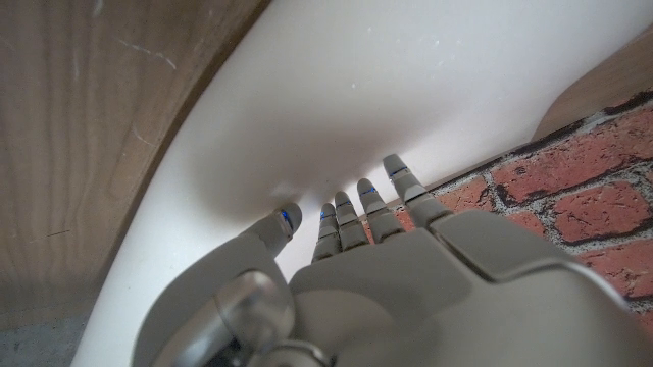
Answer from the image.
Q: In terms of distance to the camera, which is greater: the spot at pixel (57, 48) or the spot at pixel (66, 338)?
1. the spot at pixel (57, 48)
2. the spot at pixel (66, 338)
A: 2.
Q: In terms of distance to the camera, which is greater: the spot at pixel (69, 285) or the spot at pixel (106, 180)?
1. the spot at pixel (106, 180)
2. the spot at pixel (69, 285)
A: 2.
Q: In terms of distance to the camera, which is greater: the spot at pixel (119, 240) or the spot at pixel (61, 276)?
1. the spot at pixel (119, 240)
2. the spot at pixel (61, 276)
A: 2.
Q: distance from camera to the spot at pixel (80, 238)?
1. 5.3 centimeters
2. 40.5 centimeters
3. 20.6 centimeters
4. 10.4 centimeters
A: 3.
